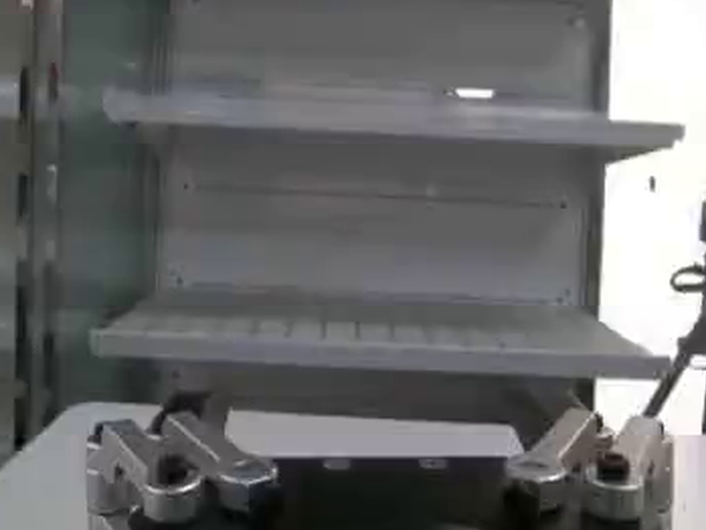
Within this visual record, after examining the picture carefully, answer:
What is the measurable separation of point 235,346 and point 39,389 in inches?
11.03

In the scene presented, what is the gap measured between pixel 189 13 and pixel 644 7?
3.329 feet

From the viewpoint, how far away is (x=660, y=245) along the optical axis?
1441 millimetres

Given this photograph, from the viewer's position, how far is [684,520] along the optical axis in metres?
0.42

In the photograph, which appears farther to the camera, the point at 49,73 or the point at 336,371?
the point at 336,371

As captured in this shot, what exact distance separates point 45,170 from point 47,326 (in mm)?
212

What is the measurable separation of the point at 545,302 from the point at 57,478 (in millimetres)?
1142

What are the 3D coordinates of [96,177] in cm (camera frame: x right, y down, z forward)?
(-40.2, -13.8, 102.4)

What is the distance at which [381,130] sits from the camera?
1.00 m

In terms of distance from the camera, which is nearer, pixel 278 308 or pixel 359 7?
pixel 278 308

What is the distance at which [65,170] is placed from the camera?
0.91m

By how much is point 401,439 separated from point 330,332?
1.922 feet

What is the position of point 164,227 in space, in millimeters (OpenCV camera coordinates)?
(-385, -77, 1351)

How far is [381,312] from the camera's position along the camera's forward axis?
124.2 cm

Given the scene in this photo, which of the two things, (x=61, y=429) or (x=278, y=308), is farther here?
(x=278, y=308)

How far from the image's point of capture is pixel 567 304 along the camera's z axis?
4.614 feet

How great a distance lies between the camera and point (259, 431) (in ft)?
1.70

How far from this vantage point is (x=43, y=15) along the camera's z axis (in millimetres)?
858

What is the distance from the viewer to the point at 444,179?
53.77 inches

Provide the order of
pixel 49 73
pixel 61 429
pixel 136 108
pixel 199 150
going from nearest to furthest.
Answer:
pixel 61 429
pixel 49 73
pixel 136 108
pixel 199 150

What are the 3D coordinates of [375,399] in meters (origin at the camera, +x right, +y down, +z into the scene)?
(0.044, 0.273, 1.384)

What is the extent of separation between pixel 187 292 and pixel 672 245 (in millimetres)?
1021

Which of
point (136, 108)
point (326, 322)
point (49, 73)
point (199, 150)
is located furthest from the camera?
point (199, 150)
